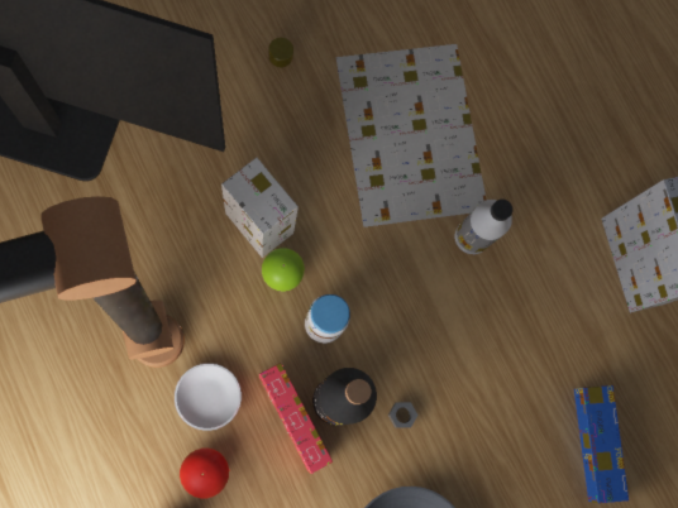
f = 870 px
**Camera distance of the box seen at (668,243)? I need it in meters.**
About 1.26 metres.

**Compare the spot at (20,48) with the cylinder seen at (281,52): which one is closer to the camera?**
The spot at (20,48).

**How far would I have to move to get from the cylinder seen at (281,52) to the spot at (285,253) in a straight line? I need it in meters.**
About 0.34 metres.

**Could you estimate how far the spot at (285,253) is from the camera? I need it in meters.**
About 1.33 metres.

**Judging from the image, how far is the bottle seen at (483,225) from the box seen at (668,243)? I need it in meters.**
About 0.26 metres.

